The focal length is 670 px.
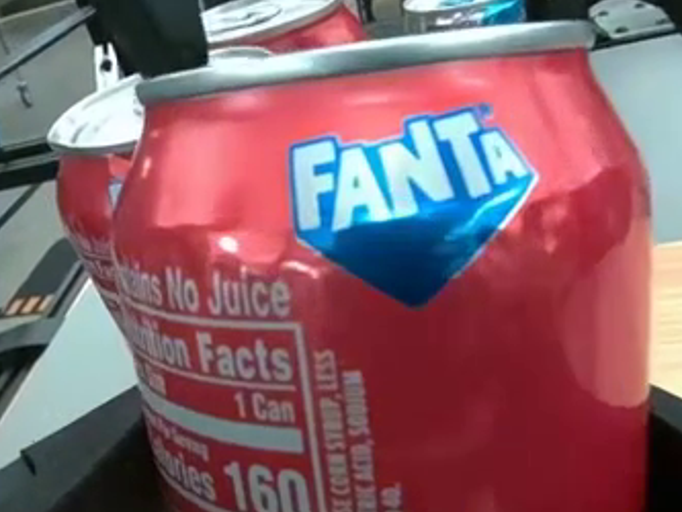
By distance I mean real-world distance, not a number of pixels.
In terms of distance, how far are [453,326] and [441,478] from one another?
0.015 meters

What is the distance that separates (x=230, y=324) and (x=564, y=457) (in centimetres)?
3.6

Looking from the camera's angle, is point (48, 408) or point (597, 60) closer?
point (48, 408)

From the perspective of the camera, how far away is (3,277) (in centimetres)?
238.1

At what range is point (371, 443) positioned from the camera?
6.2 cm

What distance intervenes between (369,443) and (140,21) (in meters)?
0.047

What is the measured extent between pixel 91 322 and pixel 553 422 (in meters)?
0.361

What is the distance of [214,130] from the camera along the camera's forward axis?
65mm

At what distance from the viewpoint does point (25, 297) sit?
219.1cm

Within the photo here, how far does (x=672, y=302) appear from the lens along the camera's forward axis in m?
0.239

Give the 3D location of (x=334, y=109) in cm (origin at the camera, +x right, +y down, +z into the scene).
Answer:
(-0.1, -1.4, 6.3)

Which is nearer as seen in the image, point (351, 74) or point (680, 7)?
point (351, 74)

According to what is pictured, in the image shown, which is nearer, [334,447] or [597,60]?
[334,447]

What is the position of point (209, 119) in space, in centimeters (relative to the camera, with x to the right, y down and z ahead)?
(-1.3, -1.3, 6.5)

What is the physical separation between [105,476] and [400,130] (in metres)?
0.050

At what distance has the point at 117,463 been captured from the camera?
2.95 inches

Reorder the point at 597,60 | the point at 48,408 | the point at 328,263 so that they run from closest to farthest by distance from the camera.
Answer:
the point at 328,263 → the point at 48,408 → the point at 597,60

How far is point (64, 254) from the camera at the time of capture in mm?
2425

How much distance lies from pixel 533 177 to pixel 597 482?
0.033 meters

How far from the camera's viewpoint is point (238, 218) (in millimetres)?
61

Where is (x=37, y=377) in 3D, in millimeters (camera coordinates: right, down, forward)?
(-166, 67, 348)

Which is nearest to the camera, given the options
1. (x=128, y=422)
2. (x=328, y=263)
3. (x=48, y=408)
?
(x=328, y=263)

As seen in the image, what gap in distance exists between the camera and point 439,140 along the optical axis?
6.2cm
